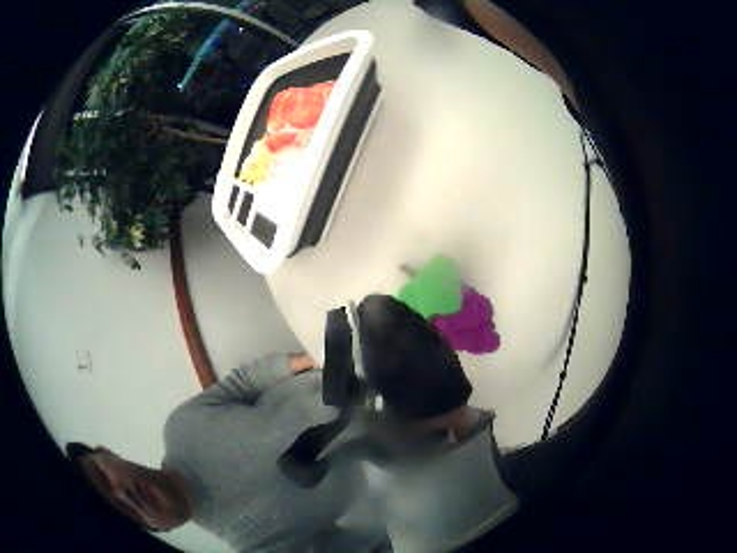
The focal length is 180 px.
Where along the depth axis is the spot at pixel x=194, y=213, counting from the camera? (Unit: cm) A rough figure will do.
165 cm
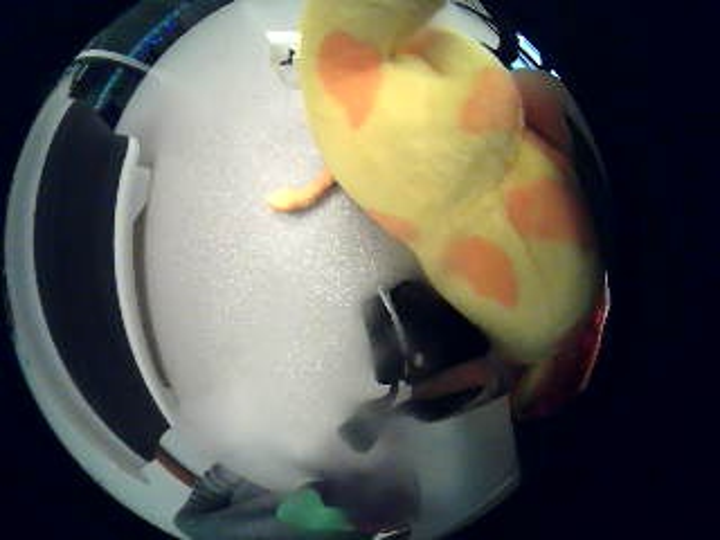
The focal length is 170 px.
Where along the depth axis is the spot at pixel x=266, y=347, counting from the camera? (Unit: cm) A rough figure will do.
9 cm
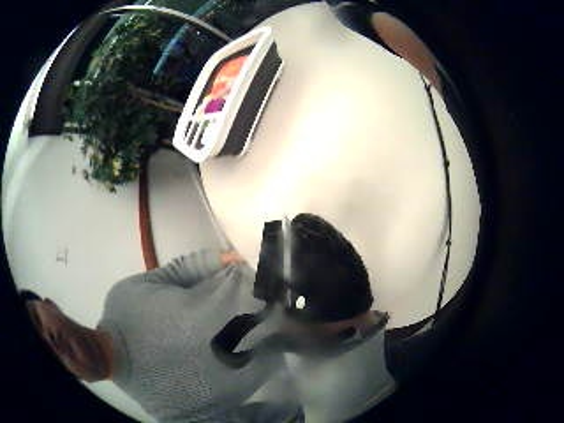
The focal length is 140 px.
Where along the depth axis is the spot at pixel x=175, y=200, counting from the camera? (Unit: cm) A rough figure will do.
151 cm
